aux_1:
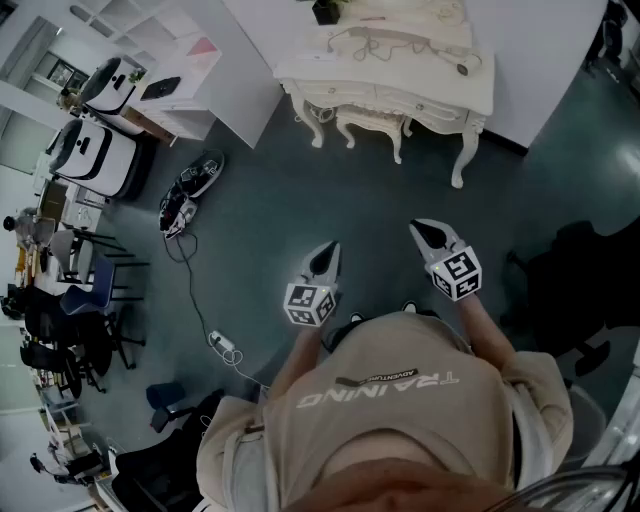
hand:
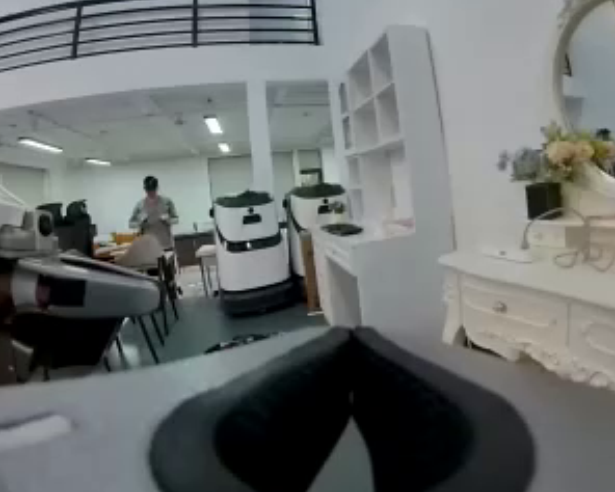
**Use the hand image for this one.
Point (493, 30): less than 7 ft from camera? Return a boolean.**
true

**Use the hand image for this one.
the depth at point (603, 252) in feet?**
2.3 ft

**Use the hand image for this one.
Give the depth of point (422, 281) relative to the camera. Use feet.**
5.5 ft

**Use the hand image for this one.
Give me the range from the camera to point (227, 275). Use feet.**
9.5 ft

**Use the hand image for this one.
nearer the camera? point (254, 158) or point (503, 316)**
point (503, 316)

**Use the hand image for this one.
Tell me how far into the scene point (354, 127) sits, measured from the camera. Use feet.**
7.1 ft

